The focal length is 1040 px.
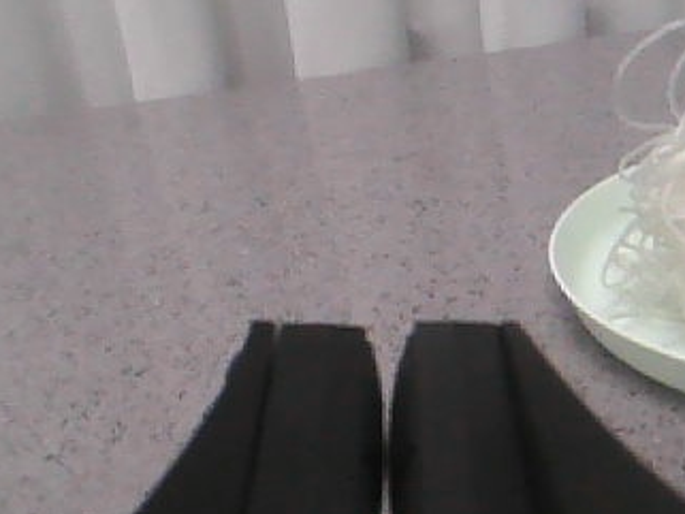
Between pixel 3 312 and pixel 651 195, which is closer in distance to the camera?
pixel 651 195

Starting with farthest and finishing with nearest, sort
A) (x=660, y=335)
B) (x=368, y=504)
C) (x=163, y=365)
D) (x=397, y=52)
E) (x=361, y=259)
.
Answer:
(x=397, y=52) > (x=361, y=259) > (x=163, y=365) > (x=660, y=335) > (x=368, y=504)

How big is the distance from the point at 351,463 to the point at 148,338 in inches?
12.83

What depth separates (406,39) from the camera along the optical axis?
0.727 m

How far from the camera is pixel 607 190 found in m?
0.410

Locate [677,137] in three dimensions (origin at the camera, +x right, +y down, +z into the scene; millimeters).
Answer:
(115, -41, 352)

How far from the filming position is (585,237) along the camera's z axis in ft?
1.286

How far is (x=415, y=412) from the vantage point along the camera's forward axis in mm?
100

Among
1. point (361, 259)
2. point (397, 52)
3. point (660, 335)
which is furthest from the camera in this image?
point (397, 52)

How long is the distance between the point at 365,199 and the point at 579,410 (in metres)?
0.405

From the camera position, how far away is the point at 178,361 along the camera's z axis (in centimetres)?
38.8

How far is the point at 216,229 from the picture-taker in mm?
496

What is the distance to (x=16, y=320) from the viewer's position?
442 millimetres

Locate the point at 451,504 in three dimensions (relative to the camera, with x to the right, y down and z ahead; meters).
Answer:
(0.009, 0.020, 0.088)

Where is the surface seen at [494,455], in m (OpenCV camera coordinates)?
(0.013, 0.017, 0.094)

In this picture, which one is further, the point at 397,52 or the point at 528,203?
the point at 397,52

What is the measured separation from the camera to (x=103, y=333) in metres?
0.418

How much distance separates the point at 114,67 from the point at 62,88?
46mm

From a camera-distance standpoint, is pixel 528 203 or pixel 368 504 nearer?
pixel 368 504

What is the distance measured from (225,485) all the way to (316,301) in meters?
0.324

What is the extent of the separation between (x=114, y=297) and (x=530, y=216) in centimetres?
17.9

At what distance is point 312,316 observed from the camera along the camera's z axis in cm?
39.9

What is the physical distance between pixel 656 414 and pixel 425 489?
0.768ft
